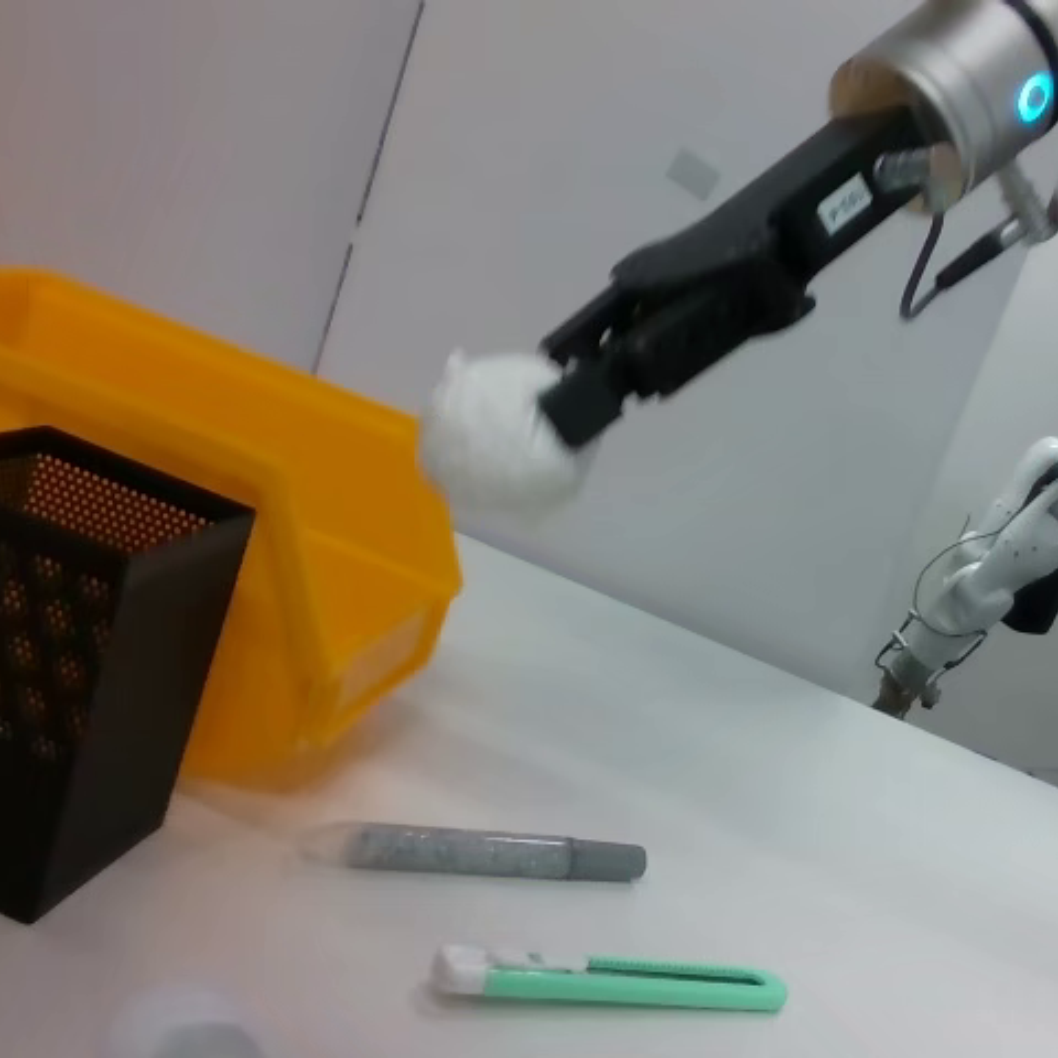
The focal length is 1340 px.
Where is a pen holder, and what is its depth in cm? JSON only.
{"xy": [95, 563], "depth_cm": 34.2}
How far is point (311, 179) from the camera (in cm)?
80.1
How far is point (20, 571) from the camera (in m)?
0.34
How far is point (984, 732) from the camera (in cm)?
259.9
